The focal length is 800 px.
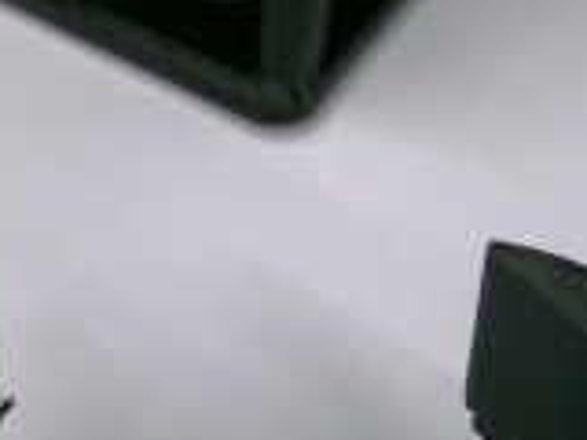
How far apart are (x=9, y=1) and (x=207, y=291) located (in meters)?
0.121

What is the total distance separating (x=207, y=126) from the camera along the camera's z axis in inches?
8.60

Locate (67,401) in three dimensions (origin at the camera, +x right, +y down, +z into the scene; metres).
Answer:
(-0.049, 0.039, 0.166)

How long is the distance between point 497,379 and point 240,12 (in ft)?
0.543

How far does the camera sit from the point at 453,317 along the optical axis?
19.1 centimetres

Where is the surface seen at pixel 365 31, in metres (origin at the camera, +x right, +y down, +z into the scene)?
(0.019, -0.055, 0.238)

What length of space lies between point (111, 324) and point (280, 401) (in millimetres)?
42

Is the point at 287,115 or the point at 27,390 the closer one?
the point at 27,390

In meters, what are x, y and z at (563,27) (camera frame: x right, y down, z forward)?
(0.079, -0.058, 0.257)

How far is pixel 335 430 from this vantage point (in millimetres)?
171

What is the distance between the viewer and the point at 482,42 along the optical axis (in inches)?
9.81

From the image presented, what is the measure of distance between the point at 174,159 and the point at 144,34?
0.043 metres

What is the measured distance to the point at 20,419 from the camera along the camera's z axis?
163 millimetres

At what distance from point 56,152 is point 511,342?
0.478 ft

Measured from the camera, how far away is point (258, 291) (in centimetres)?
18.9

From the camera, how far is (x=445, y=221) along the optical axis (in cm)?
20.7

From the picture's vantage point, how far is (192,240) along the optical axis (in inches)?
7.68

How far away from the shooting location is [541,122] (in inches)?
9.10

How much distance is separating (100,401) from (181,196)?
0.193ft

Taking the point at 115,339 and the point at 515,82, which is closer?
the point at 115,339
